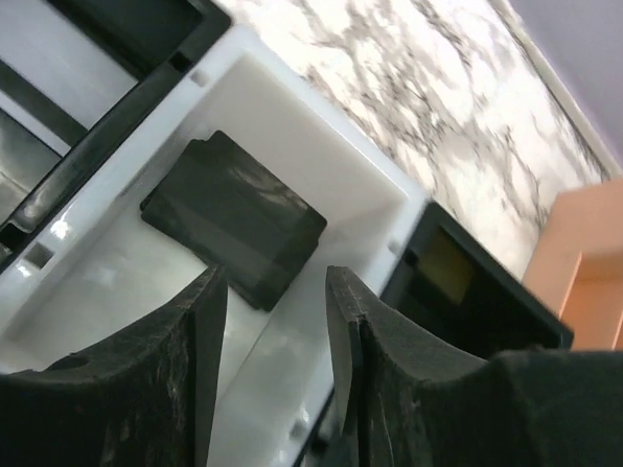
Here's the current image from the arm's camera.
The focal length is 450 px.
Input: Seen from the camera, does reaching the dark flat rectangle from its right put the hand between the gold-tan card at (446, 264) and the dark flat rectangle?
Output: yes
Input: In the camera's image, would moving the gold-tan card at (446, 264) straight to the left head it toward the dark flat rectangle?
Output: yes
